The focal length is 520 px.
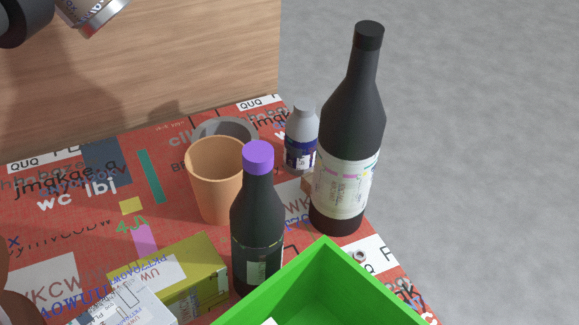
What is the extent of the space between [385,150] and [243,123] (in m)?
1.045

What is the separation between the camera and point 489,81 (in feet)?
6.721

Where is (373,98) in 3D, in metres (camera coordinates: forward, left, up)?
(0.560, -0.090, 0.069)

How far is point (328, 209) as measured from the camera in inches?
26.37

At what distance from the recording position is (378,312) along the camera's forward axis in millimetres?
542

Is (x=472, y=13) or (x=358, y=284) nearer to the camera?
(x=358, y=284)

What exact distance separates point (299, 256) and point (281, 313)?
0.280 feet

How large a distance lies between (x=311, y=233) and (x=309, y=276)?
0.133 meters

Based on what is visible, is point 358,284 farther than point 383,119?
No

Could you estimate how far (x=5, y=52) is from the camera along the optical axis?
2.218 ft

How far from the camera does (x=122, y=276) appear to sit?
561 millimetres

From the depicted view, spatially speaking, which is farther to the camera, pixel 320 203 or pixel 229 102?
pixel 229 102

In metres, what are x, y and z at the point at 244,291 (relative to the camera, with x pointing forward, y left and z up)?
(0.623, 0.054, -0.154)

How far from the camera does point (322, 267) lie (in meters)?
0.586

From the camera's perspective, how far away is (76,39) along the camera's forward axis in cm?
70.6

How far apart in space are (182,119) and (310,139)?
24.3cm

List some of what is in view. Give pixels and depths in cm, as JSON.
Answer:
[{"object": "cup", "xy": [215, 165], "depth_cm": 70.9}, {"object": "bottle", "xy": [301, 137], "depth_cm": 72.2}]

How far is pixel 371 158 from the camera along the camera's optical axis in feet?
1.993
